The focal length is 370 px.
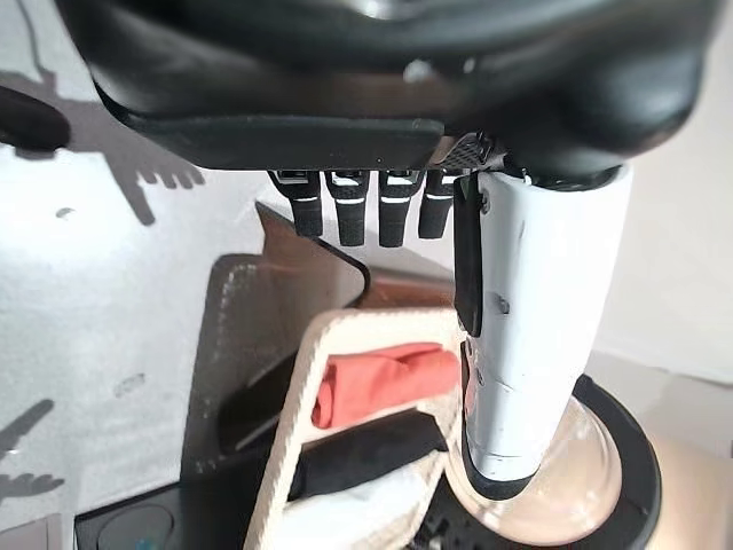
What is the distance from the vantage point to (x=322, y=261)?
2.433 ft

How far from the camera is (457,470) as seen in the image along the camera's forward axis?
645 millimetres
